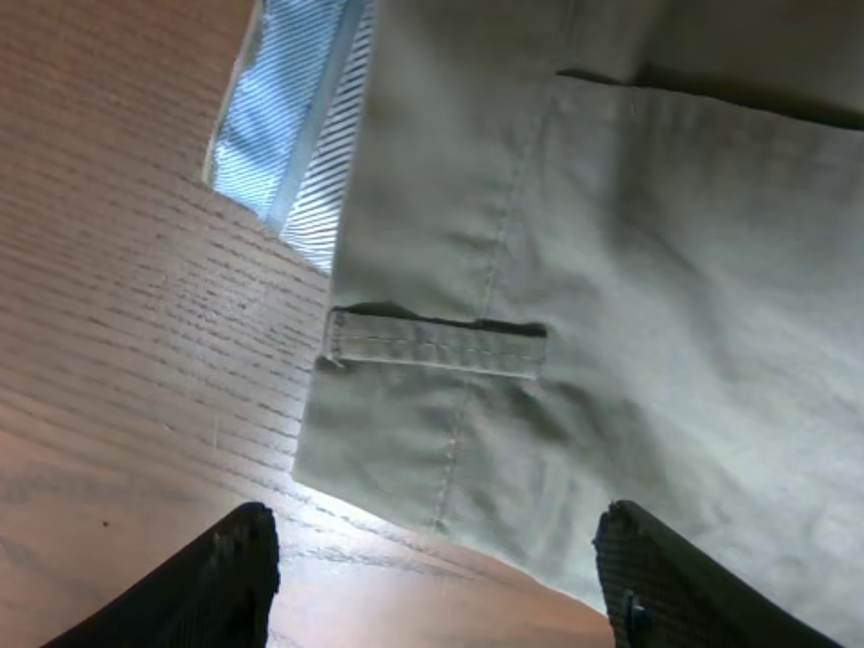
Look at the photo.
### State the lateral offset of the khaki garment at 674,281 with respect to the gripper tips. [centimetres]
About 6.9 cm right.

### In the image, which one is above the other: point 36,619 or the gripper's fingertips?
The gripper's fingertips appear above point 36,619 in the image.

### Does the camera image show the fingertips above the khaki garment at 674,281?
No.

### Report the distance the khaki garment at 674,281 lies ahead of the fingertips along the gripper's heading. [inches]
About 3.5 in.

